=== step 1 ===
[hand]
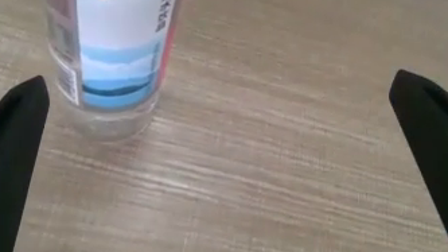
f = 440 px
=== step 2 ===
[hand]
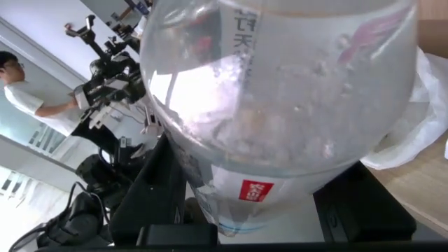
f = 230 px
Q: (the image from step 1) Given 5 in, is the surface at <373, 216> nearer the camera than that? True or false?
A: False
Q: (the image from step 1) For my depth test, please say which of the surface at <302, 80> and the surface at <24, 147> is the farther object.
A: surface at <302, 80>
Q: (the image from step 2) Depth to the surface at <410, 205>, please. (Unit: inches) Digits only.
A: 16.6
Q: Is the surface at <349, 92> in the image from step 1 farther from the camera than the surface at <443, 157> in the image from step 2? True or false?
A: False
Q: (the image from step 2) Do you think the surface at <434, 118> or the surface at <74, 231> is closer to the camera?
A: surface at <434, 118>
